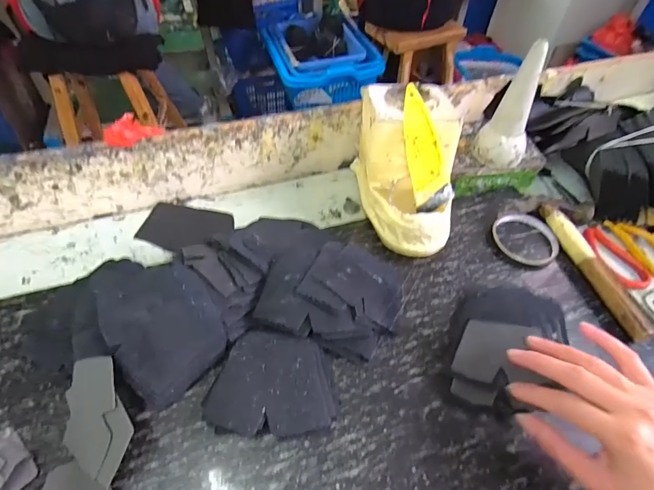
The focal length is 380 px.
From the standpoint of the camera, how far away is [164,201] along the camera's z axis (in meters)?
0.51

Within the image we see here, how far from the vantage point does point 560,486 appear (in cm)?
29.6

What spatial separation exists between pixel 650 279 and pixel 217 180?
576mm

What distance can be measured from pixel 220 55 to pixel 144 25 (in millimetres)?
721

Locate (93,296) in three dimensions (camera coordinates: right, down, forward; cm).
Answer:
(-19.8, 4.5, 33.0)

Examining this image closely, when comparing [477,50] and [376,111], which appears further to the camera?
[477,50]

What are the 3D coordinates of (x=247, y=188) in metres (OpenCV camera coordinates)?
(-0.112, -0.078, 0.545)

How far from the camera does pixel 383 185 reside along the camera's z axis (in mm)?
461

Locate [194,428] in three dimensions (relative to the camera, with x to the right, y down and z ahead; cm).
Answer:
(-11.1, 15.5, 31.6)

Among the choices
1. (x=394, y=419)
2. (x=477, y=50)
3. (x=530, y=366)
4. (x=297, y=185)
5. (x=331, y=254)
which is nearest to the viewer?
(x=530, y=366)

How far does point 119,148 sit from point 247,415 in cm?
33.0

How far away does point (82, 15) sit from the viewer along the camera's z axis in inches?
46.10

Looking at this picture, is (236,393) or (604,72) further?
(604,72)

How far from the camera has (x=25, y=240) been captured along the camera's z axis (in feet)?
1.51

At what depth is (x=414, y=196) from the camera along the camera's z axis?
421mm

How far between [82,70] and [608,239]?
1497 mm

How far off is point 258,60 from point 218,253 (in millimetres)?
1659

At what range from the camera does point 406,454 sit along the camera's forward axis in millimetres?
309

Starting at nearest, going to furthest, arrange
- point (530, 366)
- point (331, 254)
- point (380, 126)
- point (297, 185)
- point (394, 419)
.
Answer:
point (530, 366)
point (394, 419)
point (331, 254)
point (380, 126)
point (297, 185)

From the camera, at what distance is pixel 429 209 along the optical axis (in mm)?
421

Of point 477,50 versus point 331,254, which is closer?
point 331,254

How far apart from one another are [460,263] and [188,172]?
355 millimetres

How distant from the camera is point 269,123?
1.607 ft
